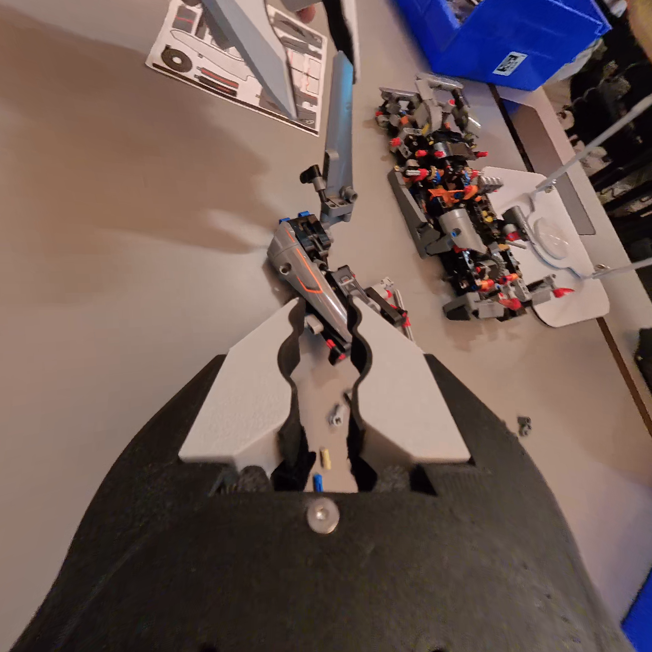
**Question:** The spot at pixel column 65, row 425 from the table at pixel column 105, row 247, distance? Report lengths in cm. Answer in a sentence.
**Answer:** The distance from the spot at pixel column 65, row 425 to the table at pixel column 105, row 247 is 10.8 cm.

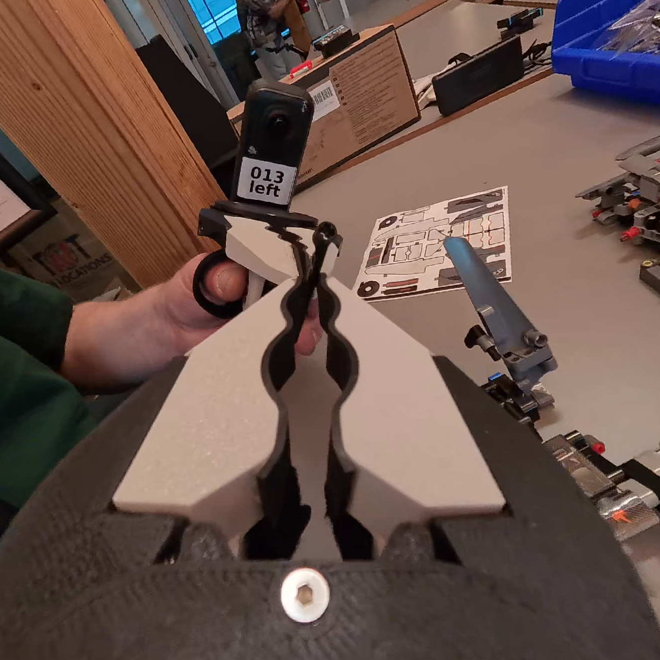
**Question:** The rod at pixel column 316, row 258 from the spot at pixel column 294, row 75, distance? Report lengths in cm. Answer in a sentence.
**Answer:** The distance from the rod at pixel column 316, row 258 to the spot at pixel column 294, row 75 is 59.4 cm.

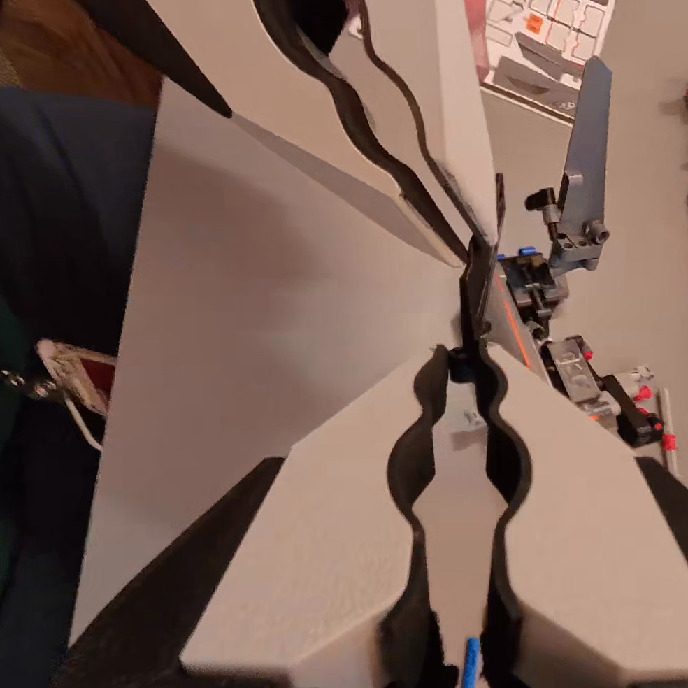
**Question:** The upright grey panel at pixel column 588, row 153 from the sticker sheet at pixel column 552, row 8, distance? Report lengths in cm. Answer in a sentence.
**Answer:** The distance from the upright grey panel at pixel column 588, row 153 to the sticker sheet at pixel column 552, row 8 is 20.1 cm.

